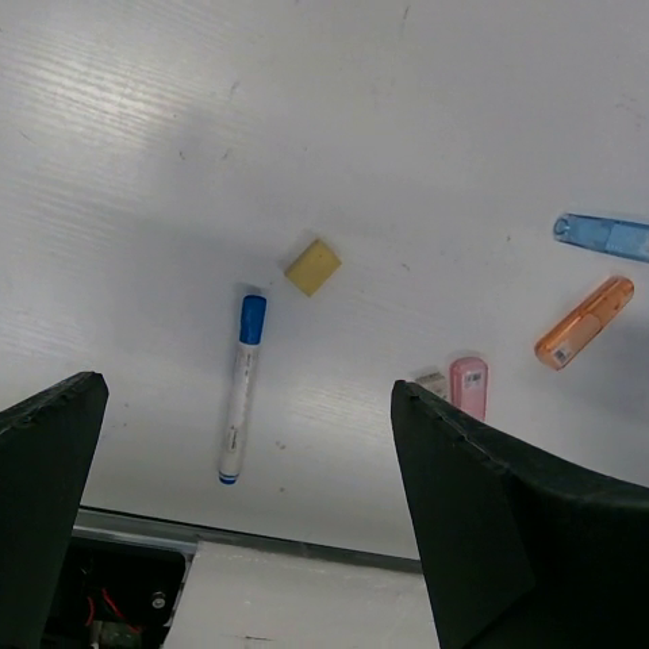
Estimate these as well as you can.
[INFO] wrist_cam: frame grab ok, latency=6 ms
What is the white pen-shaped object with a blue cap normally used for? Writing or drawing
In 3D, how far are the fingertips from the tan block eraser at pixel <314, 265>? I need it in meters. 0.209m
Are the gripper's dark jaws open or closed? The gripper is open.
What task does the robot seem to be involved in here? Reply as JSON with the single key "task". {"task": "picking up small objects from a white surface"}
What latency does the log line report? The log line reports a latency of 6 ms.
